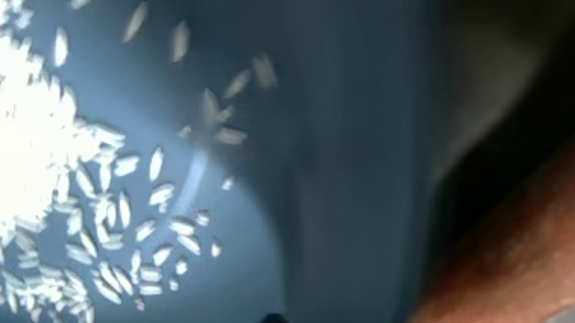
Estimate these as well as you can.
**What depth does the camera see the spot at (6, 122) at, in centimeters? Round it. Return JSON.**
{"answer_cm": 10}

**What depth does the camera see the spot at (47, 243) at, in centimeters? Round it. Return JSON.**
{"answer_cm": 12}

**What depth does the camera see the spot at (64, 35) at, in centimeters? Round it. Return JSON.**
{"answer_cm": 9}

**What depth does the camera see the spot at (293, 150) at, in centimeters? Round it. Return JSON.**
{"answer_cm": 10}

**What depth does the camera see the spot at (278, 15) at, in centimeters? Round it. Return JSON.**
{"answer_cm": 9}

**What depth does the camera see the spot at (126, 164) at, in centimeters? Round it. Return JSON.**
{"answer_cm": 10}

